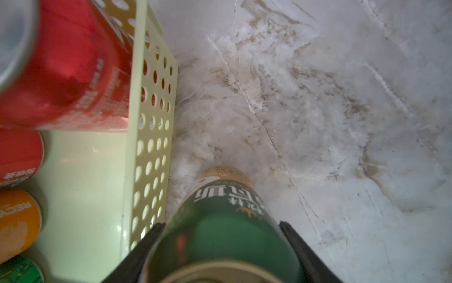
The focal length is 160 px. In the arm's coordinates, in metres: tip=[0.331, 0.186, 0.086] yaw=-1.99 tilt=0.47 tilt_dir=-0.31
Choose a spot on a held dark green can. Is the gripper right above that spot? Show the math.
Held dark green can: pixel (220, 234)
Going straight down, the gripper lands at: (227, 193)
Error right in the picture ≈ 0.000 m
Error up in the picture ≈ 0.019 m, after correcting for the viewing angle (in raw pixels, the point is below the landing spot)
Picture right, in the arm's axes = (cos(yaw), sin(yaw)) = (cos(-1.99), sin(-1.99)) = (-0.407, -0.913)
Picture up, in the arm's axes = (-sin(yaw), cos(yaw)) = (0.913, -0.407)
Move = error right · picture right + error up · picture up = 0.000 · (-0.407, -0.913) + 0.019 · (0.913, -0.407) = (0.017, -0.008) m
Goal = tip + move = (0.331, 0.186) + (0.017, -0.008) = (0.348, 0.178) m
Length of the move = √(0.017² + (-0.008)²) = 0.019 m
Lined up (within 0.02 m)? 0.019 < 0.02, so yes
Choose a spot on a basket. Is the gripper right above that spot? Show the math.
Basket: pixel (151, 152)
Going straight down, the gripper lands at: (227, 193)
Error right in the picture ≈ -0.050 m
Error up in the picture ≈ 0.043 m
Picture right, in the arm's axes = (cos(yaw), sin(yaw)) = (cos(-1.99), sin(-1.99)) = (-0.407, -0.913)
Picture up, in the arm's axes = (-sin(yaw), cos(yaw)) = (0.913, -0.407)
Move = error right · picture right + error up · picture up = -0.050 · (-0.407, -0.913) + 0.043 · (0.913, -0.407) = (0.060, 0.028) m
Goal = tip + move = (0.331, 0.186) + (0.060, 0.028) = (0.391, 0.214) m
Length of the move = √(0.060² + 0.028²) = 0.066 m
Lined up (within 0.02 m)? 0.066 ≥ 0.02, so no
